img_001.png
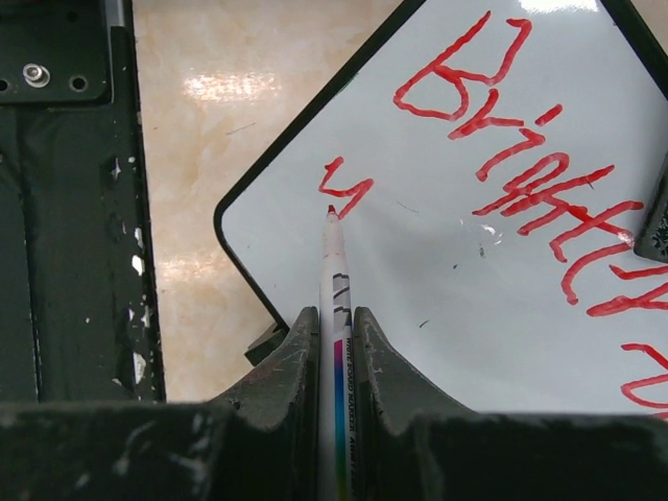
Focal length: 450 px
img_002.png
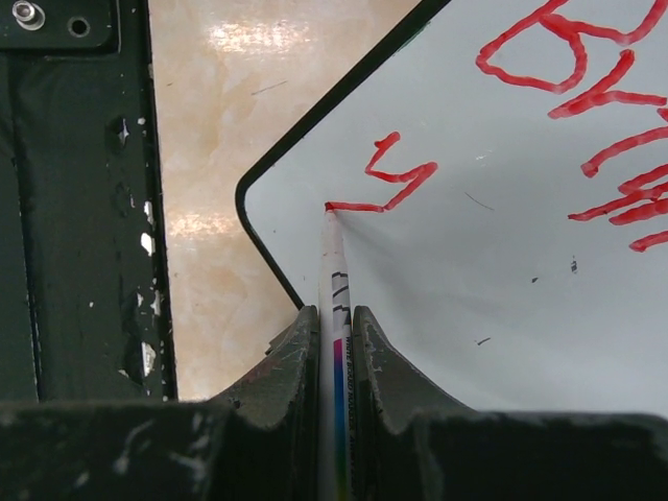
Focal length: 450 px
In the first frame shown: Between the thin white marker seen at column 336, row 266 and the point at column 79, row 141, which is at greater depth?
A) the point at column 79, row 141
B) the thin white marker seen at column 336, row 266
A)

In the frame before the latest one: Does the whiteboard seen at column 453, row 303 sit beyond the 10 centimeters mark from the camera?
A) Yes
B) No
A)

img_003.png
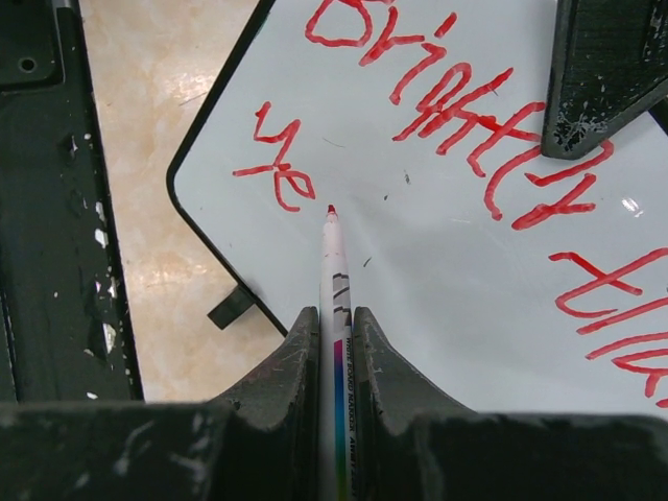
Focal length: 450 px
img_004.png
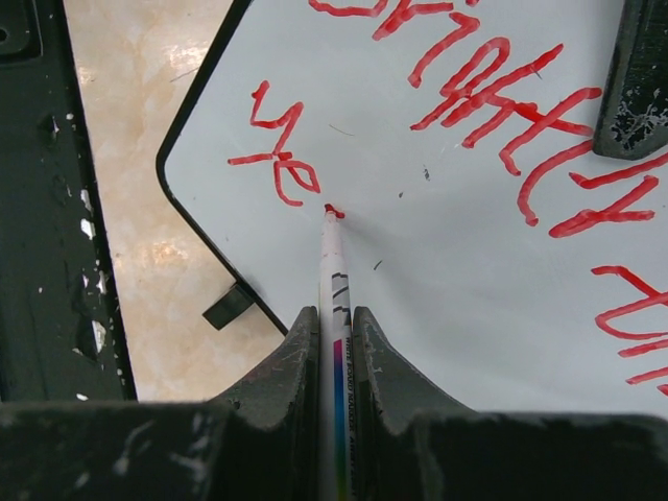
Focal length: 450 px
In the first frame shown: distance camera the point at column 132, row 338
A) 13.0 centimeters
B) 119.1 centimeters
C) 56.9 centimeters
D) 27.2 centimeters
D)

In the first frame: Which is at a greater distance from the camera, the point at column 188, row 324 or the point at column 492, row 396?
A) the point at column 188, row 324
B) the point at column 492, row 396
A)

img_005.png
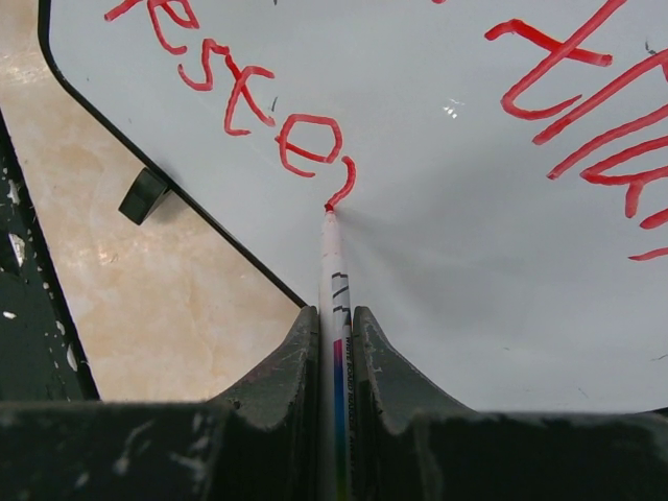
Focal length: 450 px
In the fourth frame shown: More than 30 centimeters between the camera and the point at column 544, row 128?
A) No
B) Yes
A)

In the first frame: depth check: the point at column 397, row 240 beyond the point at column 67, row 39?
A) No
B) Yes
A)

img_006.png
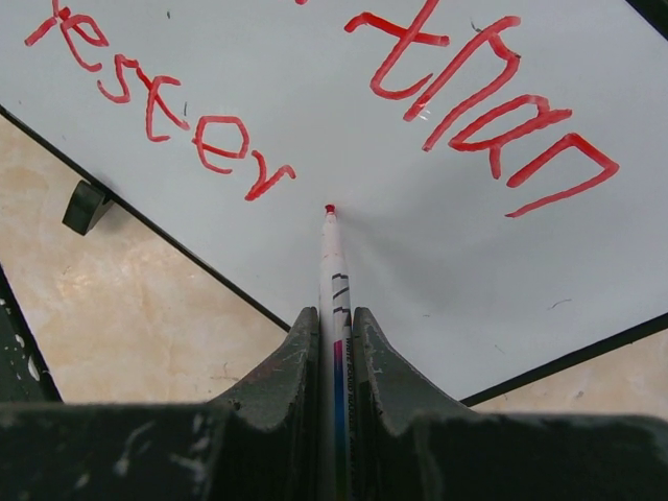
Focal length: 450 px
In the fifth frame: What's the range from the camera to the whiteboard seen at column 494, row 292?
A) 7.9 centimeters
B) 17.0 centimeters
B)

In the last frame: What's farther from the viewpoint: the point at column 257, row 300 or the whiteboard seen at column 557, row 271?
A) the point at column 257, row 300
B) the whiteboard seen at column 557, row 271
A)

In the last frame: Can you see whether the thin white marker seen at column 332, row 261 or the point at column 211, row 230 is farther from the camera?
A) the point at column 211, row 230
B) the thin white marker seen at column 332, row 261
A)

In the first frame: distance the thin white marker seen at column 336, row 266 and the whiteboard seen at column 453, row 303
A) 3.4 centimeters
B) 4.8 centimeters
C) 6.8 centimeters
C)

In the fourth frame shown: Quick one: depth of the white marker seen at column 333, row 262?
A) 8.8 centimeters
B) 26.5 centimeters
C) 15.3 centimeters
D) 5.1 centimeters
C)

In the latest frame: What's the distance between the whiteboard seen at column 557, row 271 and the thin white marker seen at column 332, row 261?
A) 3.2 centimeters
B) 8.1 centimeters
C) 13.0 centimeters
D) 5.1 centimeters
B)

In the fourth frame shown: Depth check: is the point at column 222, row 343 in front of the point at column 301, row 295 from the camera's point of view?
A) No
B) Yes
A)

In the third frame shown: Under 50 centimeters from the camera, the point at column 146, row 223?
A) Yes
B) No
A)

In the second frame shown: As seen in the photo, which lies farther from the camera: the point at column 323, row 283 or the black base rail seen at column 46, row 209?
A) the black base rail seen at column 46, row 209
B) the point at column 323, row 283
A)

